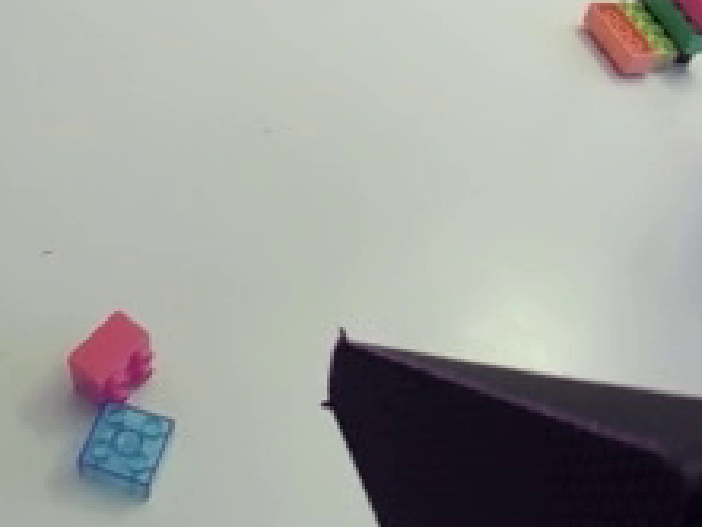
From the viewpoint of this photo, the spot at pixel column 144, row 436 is twenty-eight centimetres away.
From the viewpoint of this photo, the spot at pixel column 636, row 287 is forty centimetres away.
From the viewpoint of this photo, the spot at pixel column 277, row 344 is thirty-four centimetres away.
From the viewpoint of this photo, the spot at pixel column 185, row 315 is thirty-four centimetres away.
